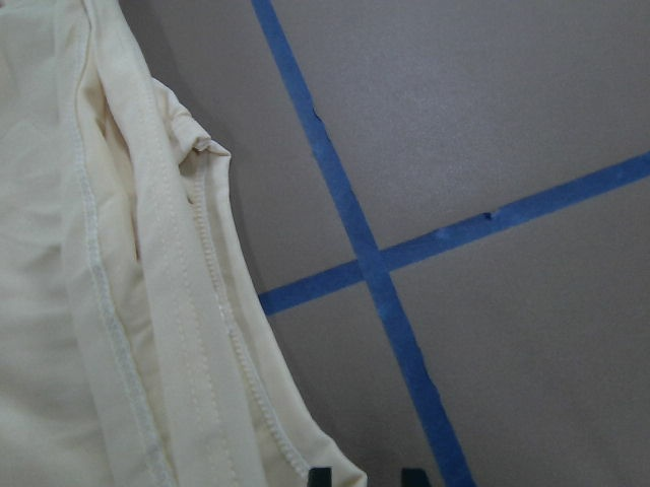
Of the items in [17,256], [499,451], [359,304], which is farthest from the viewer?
[17,256]

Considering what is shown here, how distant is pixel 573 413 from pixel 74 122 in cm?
24.5

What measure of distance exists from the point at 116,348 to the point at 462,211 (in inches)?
5.95

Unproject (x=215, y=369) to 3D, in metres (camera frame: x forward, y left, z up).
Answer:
(0.175, 0.041, -0.048)

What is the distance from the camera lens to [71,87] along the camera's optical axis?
237mm

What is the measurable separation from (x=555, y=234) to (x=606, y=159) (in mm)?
44

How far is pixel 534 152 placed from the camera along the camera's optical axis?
0.665 feet

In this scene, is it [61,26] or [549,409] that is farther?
[61,26]

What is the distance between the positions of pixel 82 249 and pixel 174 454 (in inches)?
3.81

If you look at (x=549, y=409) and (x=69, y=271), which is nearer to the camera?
(x=549, y=409)

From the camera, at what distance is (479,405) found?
0.163m

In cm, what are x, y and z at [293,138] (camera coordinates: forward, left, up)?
(22.3, 1.6, 4.9)

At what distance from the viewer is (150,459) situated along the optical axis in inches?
6.71

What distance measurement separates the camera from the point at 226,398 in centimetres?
17.0

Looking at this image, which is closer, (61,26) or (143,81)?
(143,81)

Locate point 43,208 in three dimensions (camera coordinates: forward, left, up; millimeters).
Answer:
(228, 138, 16)

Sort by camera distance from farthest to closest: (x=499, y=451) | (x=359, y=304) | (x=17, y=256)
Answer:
(x=17, y=256) → (x=359, y=304) → (x=499, y=451)

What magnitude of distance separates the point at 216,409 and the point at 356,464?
0.174 ft

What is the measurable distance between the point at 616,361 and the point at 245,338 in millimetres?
135

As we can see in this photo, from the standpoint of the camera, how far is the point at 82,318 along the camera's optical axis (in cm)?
19.5

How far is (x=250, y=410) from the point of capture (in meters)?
0.173

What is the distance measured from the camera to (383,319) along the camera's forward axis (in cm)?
18.3

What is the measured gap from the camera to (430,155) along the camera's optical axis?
0.209m
